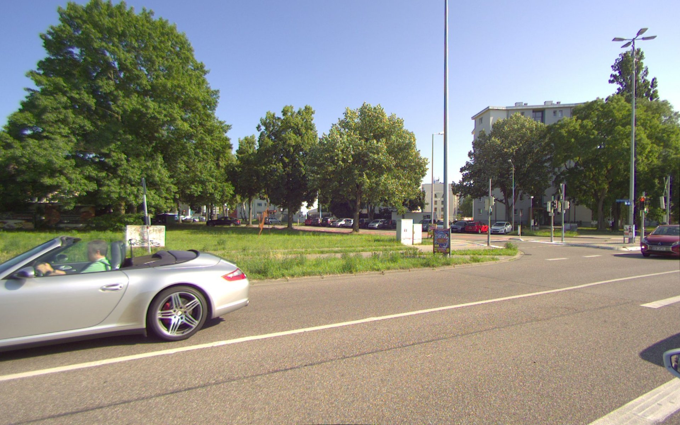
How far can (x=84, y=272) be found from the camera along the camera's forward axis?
3.98m

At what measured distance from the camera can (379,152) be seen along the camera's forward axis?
90.3 ft

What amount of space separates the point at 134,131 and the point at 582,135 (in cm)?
5420

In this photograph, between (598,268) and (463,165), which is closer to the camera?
(598,268)

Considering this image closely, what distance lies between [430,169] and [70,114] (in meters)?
30.4

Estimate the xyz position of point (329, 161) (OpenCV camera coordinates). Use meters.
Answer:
(-1.07, -4.19, 28.57)

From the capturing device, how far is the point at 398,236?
23019 mm

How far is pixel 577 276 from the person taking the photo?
924cm

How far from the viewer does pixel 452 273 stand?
32.0ft

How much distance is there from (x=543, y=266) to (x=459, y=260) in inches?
103

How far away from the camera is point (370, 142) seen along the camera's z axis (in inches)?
1153

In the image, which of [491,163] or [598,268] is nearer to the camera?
[598,268]

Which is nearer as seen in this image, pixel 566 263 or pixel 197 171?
pixel 566 263

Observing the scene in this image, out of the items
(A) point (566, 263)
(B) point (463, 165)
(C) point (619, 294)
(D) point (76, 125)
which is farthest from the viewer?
(B) point (463, 165)

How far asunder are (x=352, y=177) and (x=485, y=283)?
2087 centimetres

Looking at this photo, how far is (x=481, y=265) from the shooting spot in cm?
1166

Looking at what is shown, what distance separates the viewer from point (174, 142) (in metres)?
38.0

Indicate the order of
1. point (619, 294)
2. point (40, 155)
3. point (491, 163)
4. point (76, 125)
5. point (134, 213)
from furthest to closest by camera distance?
point (491, 163) → point (134, 213) → point (76, 125) → point (40, 155) → point (619, 294)

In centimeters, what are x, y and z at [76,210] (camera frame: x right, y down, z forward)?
(-3005, -46, 3942)

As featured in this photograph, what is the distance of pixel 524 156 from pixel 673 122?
17.9 meters

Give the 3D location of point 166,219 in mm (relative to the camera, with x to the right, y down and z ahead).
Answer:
(-25049, 643, 49615)

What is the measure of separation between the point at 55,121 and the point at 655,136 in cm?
6265

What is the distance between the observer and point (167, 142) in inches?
1346
